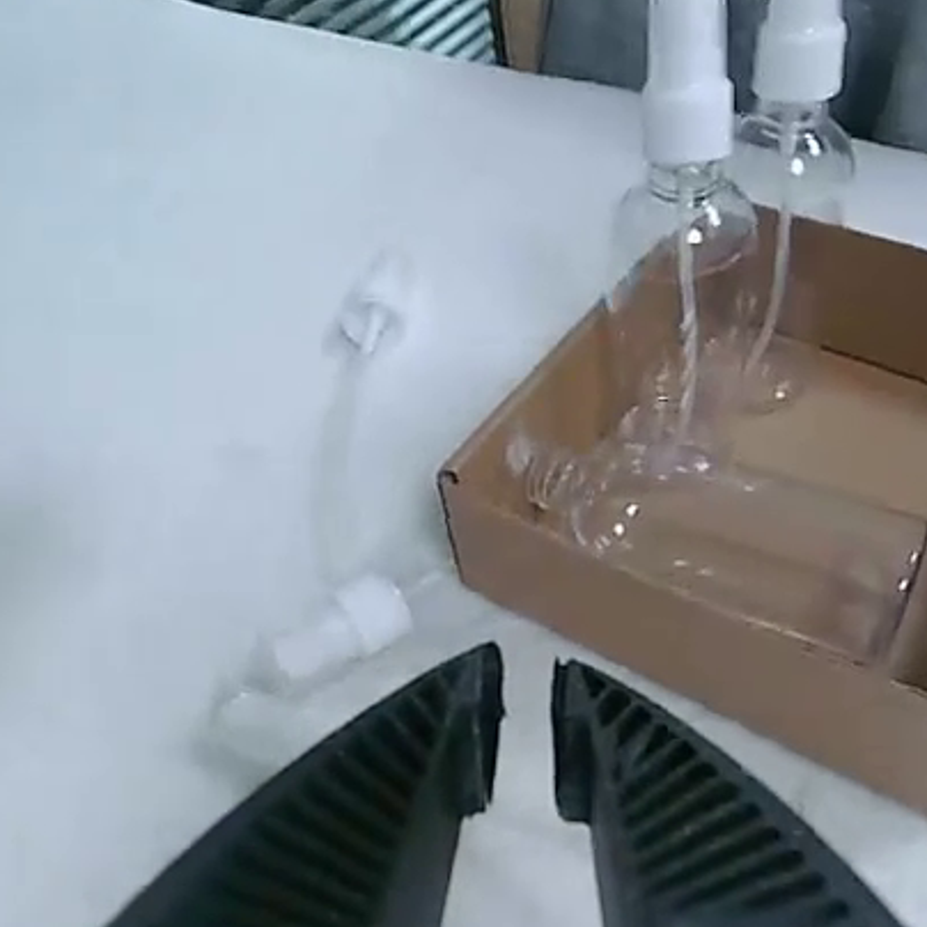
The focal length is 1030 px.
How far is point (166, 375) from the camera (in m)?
0.377
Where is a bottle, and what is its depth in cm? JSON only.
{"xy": [815, 563], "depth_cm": 31.1}
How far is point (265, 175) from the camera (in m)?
0.445
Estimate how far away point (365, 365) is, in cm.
37.5
